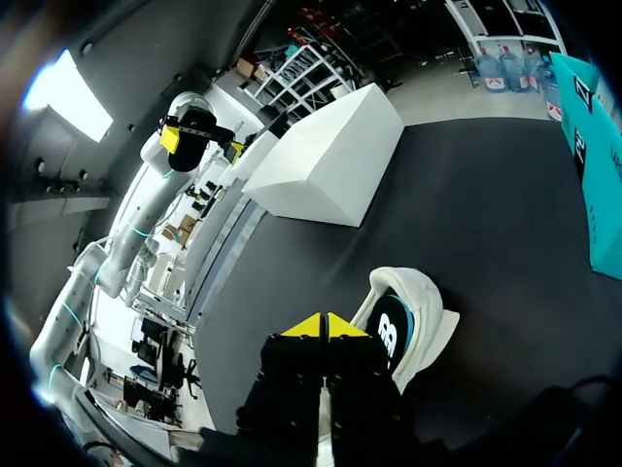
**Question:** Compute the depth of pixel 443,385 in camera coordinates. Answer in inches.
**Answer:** Around 6.1 in.

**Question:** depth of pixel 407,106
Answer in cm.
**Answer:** I'd say 194.3 cm.

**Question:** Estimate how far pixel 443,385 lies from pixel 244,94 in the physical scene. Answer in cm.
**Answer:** About 540.9 cm, straight-line.

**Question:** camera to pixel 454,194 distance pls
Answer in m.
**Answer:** It's roughly 0.267 m from the lens.

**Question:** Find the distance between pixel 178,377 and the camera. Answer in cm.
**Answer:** 173.8 cm.

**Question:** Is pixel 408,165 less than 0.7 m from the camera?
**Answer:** yep

